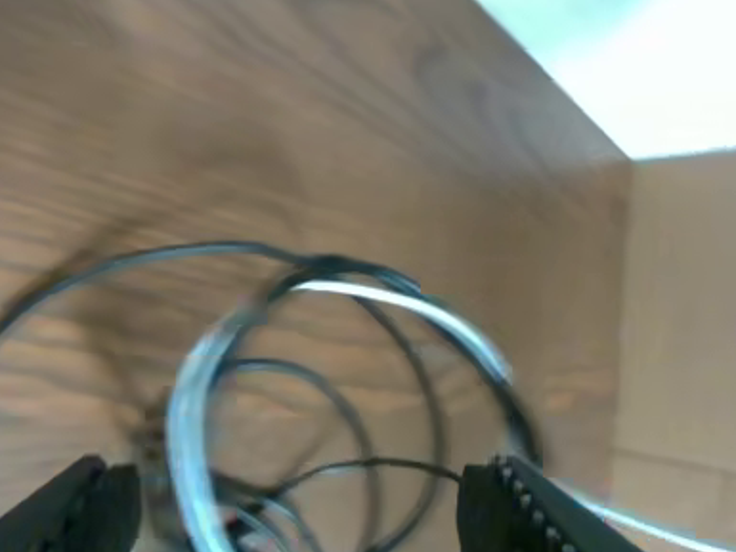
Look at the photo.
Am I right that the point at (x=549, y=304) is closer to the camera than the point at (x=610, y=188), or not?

yes

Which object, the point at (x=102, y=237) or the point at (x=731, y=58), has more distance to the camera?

Looking at the point at (x=102, y=237) and the point at (x=731, y=58), the one further back is the point at (x=731, y=58).

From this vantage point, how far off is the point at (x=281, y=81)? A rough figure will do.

From the viewpoint of this photo, the point at (x=281, y=81) is 35 cm away.

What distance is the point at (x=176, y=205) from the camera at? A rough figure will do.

The estimated depth of the point at (x=176, y=205) from the camera is 30 cm.

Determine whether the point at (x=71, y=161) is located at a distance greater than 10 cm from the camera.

yes

